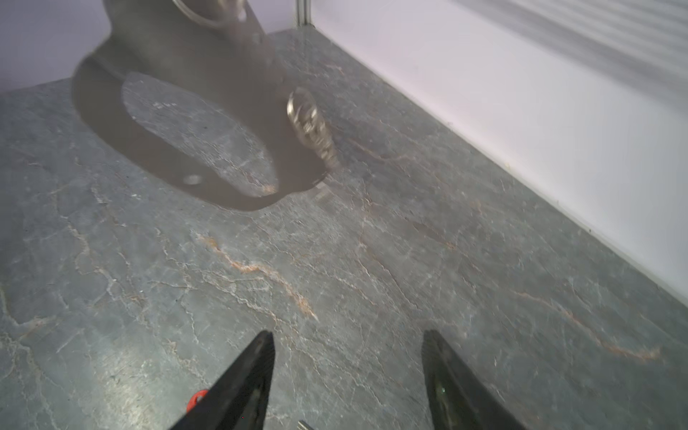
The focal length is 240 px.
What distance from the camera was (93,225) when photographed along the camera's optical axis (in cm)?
29.6

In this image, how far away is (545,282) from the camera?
0.325 m

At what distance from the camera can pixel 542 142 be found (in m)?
0.406

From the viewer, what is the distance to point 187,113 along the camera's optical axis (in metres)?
0.424

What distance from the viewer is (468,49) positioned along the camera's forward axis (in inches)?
17.00

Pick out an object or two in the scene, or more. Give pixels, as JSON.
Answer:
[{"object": "keyring", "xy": [208, 63]}]

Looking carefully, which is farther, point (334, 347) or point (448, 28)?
point (448, 28)

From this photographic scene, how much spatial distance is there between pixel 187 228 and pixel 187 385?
16.4 cm

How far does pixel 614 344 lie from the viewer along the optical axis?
0.954 feet

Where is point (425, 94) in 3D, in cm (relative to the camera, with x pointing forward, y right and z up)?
(52.4, 16.9, 22.8)

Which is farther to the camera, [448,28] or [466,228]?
[448,28]

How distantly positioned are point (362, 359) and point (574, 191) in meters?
0.426

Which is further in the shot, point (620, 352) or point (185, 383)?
point (620, 352)

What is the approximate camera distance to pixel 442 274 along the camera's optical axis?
0.315 meters

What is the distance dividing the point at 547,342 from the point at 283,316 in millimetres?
308

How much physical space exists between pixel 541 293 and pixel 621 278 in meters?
0.139

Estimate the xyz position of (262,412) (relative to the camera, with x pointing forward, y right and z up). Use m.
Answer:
(0.088, -0.031, -0.070)

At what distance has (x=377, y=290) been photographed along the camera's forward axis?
0.294 m
